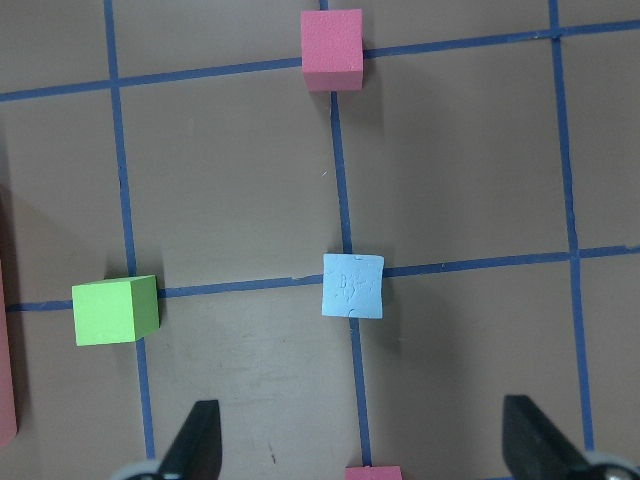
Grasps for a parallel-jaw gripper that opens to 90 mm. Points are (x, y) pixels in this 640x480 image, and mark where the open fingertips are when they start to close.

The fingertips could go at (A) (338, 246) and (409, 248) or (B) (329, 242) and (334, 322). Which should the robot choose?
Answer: B

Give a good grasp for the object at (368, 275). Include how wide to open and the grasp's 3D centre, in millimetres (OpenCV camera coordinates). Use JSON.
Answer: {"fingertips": [[314, 281], [389, 285]], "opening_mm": 77, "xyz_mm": [30, 43, 477]}

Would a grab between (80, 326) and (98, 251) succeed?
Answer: No

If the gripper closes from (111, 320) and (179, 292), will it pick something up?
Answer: No

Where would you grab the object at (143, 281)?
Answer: [[107, 267], [124, 349]]

